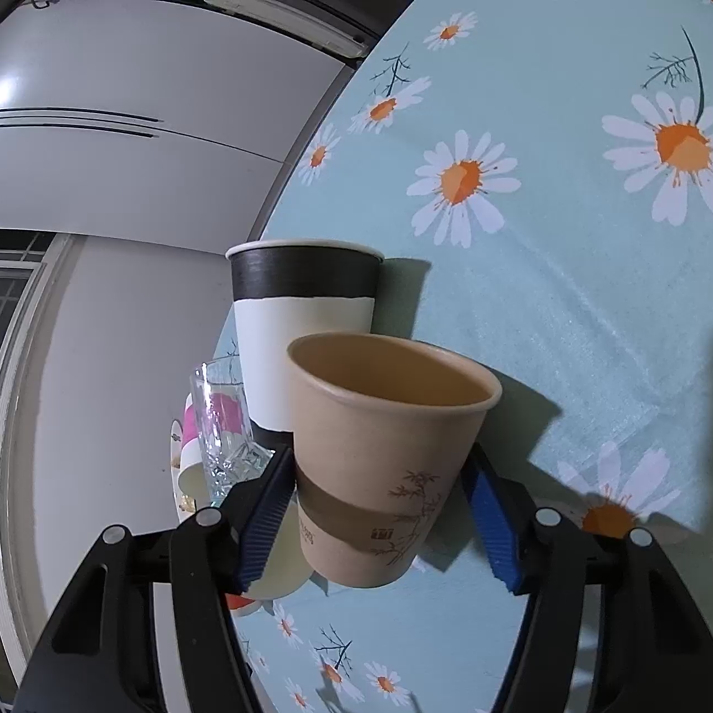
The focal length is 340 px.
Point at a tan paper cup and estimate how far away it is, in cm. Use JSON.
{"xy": [387, 416], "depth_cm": 8.0}
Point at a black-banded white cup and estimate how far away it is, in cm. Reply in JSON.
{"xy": [291, 289], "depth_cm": 12.7}
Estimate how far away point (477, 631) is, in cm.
11.4
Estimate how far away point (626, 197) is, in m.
0.080
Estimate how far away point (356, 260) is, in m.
0.134
